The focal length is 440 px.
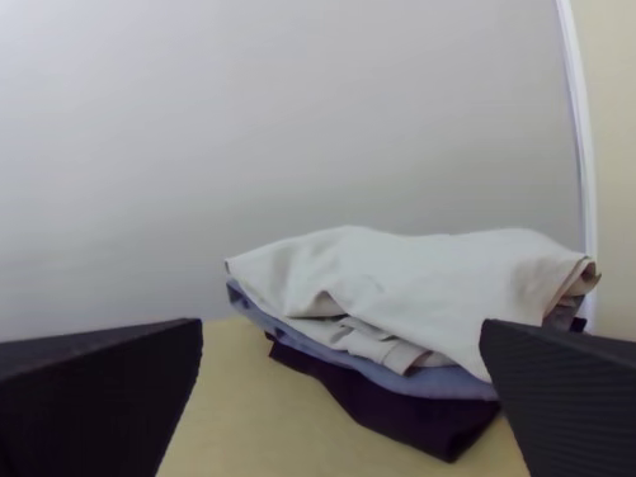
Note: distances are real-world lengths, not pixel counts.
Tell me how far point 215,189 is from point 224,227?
5.7 centimetres

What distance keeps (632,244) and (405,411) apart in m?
0.609

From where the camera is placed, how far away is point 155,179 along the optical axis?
60.3 centimetres

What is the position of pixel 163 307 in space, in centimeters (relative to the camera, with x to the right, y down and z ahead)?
(-24.0, 10.8, 64.0)

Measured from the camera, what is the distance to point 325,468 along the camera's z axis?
0.869 ft

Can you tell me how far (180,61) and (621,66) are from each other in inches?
27.32

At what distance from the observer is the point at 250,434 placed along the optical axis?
0.316 meters

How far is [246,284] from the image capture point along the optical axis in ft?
1.353

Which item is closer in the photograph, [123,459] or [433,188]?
[123,459]

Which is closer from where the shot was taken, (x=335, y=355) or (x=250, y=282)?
(x=335, y=355)

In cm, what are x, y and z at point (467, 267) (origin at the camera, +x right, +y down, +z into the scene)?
(10.6, 2.1, 29.8)

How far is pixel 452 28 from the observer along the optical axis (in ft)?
1.947

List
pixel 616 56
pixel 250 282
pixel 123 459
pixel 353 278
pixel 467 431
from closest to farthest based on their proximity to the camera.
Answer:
pixel 123 459
pixel 467 431
pixel 353 278
pixel 250 282
pixel 616 56

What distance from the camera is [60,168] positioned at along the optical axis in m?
0.585

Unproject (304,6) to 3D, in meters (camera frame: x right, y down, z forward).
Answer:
(-0.025, -0.335, 0.570)

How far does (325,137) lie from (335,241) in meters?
0.207

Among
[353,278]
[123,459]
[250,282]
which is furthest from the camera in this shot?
[250,282]

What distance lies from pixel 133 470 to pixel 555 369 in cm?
8.2

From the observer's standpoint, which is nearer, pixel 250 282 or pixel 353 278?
pixel 353 278

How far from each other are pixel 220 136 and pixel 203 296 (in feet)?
0.781

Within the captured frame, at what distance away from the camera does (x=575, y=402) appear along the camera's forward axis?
2.44 inches

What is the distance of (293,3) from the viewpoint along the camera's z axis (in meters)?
0.568

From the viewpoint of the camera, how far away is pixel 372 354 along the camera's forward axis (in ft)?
1.022
